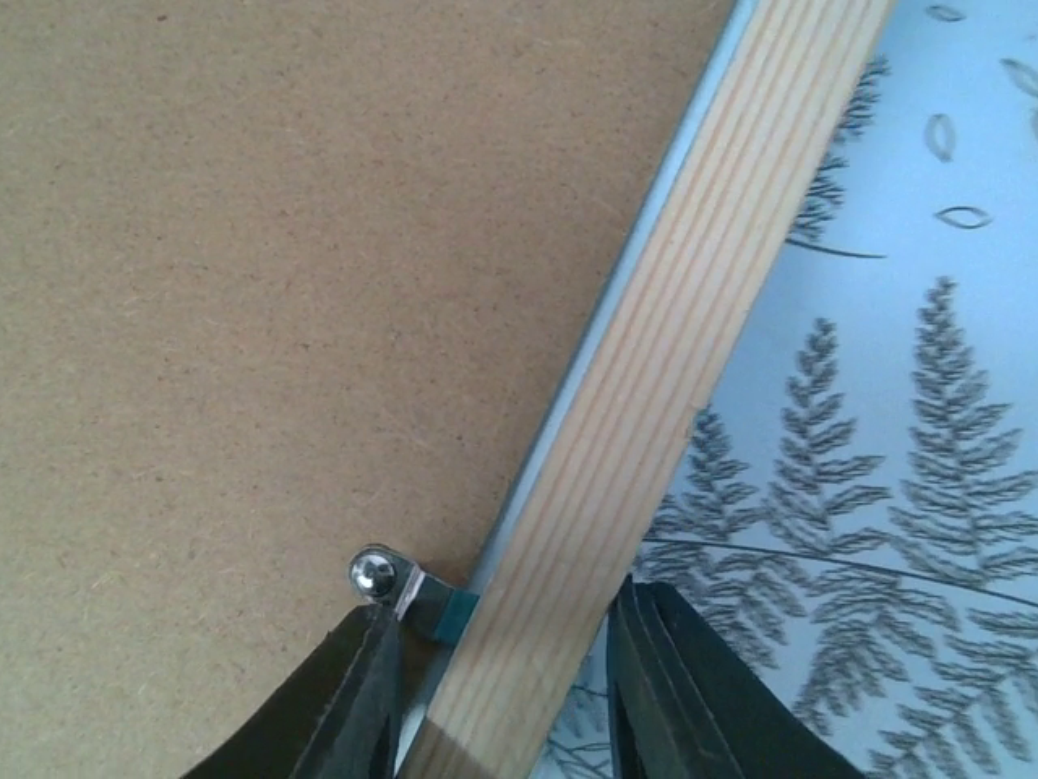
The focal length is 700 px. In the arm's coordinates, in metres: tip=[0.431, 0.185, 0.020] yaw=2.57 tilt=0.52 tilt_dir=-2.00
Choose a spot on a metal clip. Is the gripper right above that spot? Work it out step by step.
Metal clip: at (435, 607)
Where the gripper would land: (497, 643)
Error right in the picture ~ -0.008 m
Error up in the picture ~ 0.005 m
Picture right, in the arm's axes = (cos(yaw), sin(yaw)) = (cos(2.57), sin(2.57)) = (-0.841, 0.541)
Picture up, in the arm's axes = (-sin(yaw), cos(yaw)) = (-0.541, -0.841)
Move = error right * picture right + error up * picture up = -0.008 * (-0.841, 0.541) + 0.005 * (-0.541, -0.841) = (0.004, -0.009) m
Target = tip + move = (0.431, 0.185) + (0.004, -0.009) = (0.435, 0.176) m
Length of the move = sqrt(0.004**2 + (-0.009)**2) = 0.010 m
Lined up (within 0.02 m)? 0.010 < 0.02, so yes
